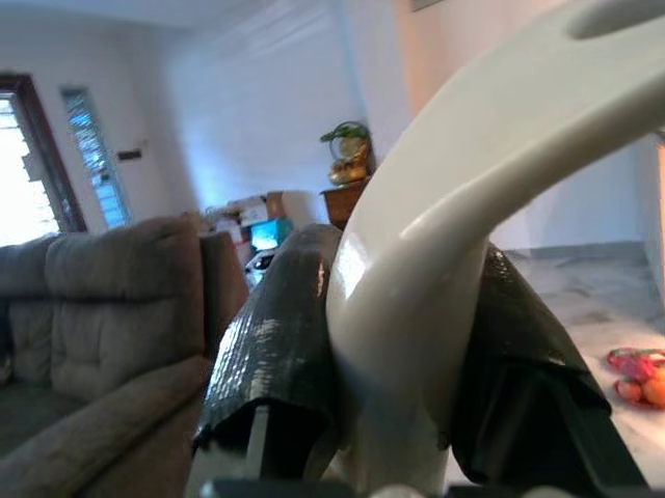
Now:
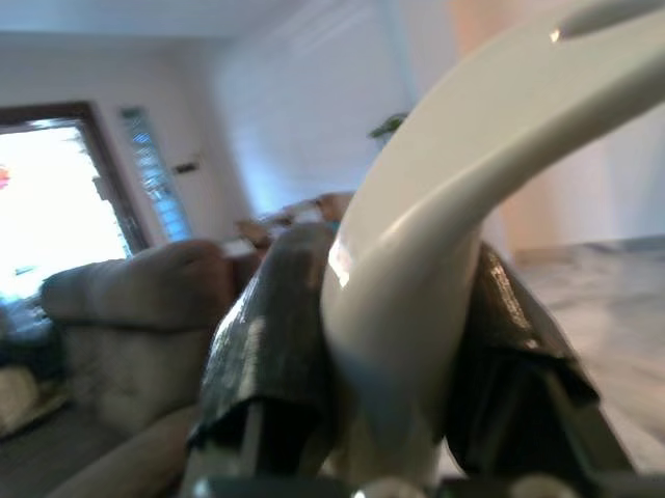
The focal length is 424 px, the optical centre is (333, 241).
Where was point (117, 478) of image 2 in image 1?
[89, 430]
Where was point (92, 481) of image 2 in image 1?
[64, 434]
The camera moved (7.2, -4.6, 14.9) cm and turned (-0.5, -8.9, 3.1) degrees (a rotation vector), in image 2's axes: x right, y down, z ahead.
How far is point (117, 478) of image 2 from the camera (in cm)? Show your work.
In image 1: (89, 430)
Lens distortion: small
Corrected for the turn = (89, 430) rotated by (0.5, 8.9, -3.1) degrees = (180, 423)
Disparity in x = 180 - 117 = 63 px
Pixels from centre = 180 - 333 = -153 px
Depth = (focal length * move right - pixels from centre * move ahead) / disparity = (424 * 7.2 - (-153) * 14.9) / 63 = (3052.8 - (-2279.7)) / 63 = 5332.5 / 63 = 84.6 cm
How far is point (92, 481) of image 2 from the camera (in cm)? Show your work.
In image 1: (64, 434)
Lens distortion: small
Corrected for the turn = (64, 434) rotated by (0.5, 8.9, -3.1) degrees = (159, 426)
Disparity in x = 159 - 92 = 67 px
Pixels from centre = 159 - 333 = -174 px
Depth = (focal length * move right - pixels from centre * move ahead) / disparity = (424 * 7.2 - (-174) * 14.9) / 67 = (3052.8 - (-2592.6)) / 67 = 5645.4 / 67 = 84.3 cm
